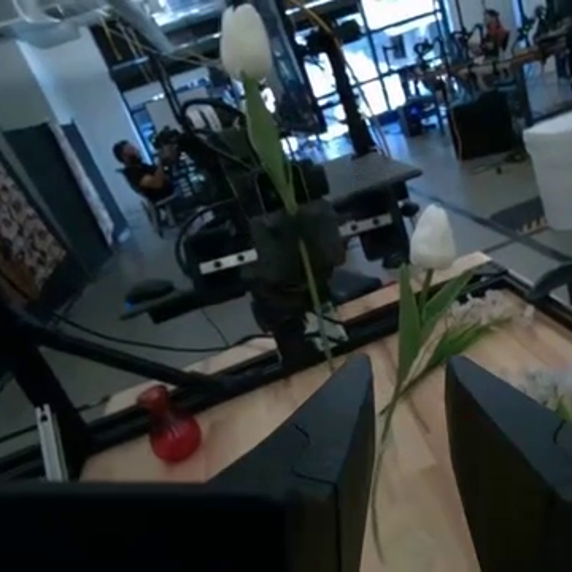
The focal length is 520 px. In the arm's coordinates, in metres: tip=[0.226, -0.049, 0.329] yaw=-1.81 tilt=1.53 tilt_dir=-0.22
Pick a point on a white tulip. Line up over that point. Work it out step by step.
White tulip: at (431, 245)
Spot straight below the gripper: below the image
Error right in the image ≈ 0.016 m
Error up in the image ≈ 0.224 m
Image right, in the arm's axes = (cos(yaw), sin(yaw)) = (cos(-1.81), sin(-1.81)) = (-0.237, -0.972)
Image up, in the arm's axes = (-sin(yaw), cos(yaw)) = (0.972, -0.237)
Move = error right × image right + error up × image up = 0.016 × (-0.237, -0.972) + 0.224 × (0.972, -0.237) = (0.214, -0.069) m
Goal = tip + move = (0.226, -0.049) + (0.214, -0.069) = (0.440, -0.118) m
Length of the move = √(0.214² + (-0.069)²) = 0.225 m
Lined up before moving (within 0.02 m)? 0.225 ≥ 0.02, so no
